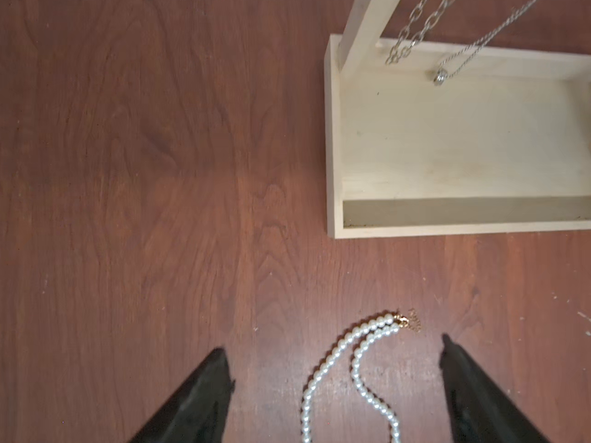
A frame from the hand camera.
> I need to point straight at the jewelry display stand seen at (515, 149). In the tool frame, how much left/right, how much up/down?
The in-plane displacement from the gripper axis to the jewelry display stand seen at (515, 149) amounts to 17.5 centimeters to the right and 2.3 centimeters down.
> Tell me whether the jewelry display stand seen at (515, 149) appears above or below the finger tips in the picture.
In the picture, the jewelry display stand seen at (515, 149) is above the finger tips.
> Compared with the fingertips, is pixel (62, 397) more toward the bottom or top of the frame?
Pixel (62, 397) is nearer the bottom of the frame than the fingertips.
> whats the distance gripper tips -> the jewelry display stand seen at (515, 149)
The jewelry display stand seen at (515, 149) sits 28.5 centimeters from the gripper's fingertips.
